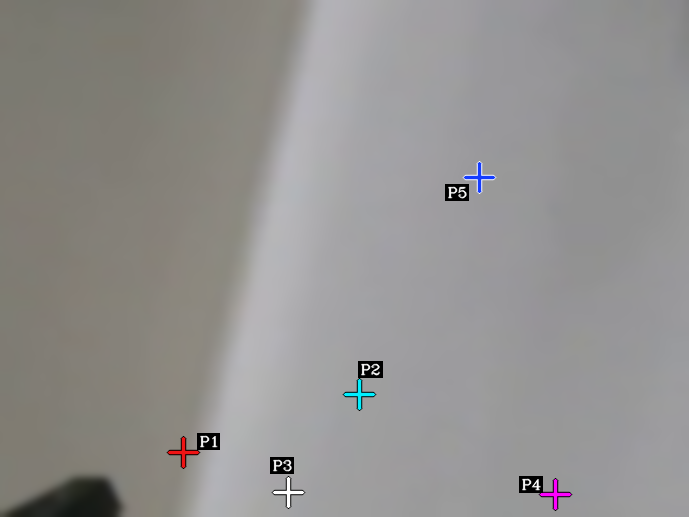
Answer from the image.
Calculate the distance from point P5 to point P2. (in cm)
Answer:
Roughly 12.2 cm
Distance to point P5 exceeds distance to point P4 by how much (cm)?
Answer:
Roughly 8.0 cm
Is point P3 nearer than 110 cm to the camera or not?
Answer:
Yes
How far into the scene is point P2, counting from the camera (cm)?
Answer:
Roughly 50.9 cm
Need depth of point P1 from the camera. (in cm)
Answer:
Roughly 61.5 cm
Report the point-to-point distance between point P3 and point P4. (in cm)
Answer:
Roughly 18.7 cm
